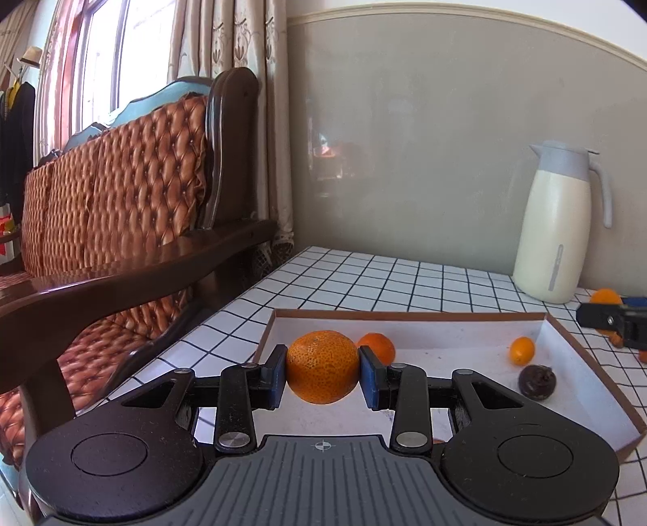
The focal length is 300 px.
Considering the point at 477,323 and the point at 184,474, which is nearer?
the point at 184,474

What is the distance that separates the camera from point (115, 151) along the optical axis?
0.630m

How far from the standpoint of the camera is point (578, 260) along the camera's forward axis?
385 mm

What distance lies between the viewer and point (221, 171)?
21.11 inches

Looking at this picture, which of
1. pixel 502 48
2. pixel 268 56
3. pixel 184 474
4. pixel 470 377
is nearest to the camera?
pixel 184 474

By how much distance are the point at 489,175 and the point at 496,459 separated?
612 millimetres

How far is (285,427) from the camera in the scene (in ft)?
0.754

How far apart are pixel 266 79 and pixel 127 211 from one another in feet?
1.467

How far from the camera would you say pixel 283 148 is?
62.4 centimetres

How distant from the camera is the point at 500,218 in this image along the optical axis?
0.540 m

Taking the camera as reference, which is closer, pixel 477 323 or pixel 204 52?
pixel 477 323

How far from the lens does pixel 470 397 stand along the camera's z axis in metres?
0.076

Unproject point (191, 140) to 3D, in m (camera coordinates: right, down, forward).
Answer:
(-0.266, -0.281, 0.525)

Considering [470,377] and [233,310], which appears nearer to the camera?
[470,377]

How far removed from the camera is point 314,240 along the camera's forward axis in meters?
0.721

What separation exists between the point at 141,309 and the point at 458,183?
0.750 metres

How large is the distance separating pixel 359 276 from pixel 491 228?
0.304 m

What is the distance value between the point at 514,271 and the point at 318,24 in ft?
2.249

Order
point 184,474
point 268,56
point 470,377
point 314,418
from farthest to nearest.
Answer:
point 268,56
point 314,418
point 470,377
point 184,474

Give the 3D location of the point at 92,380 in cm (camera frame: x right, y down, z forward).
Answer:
(-42.5, 18.5, 41.7)

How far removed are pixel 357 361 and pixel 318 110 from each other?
0.628 meters

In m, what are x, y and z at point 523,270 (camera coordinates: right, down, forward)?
(0.357, -0.017, 0.455)

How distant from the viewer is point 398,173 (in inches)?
23.42
